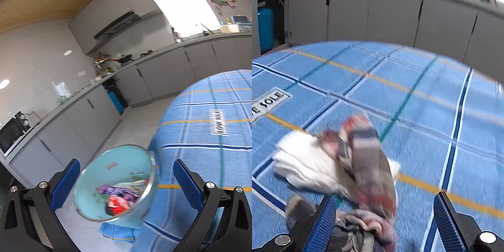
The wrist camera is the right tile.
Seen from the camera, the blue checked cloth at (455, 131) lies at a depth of 248 millimetres.
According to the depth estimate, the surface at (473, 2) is 1313 millimetres from the camera.
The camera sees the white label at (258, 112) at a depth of 230 millimetres.
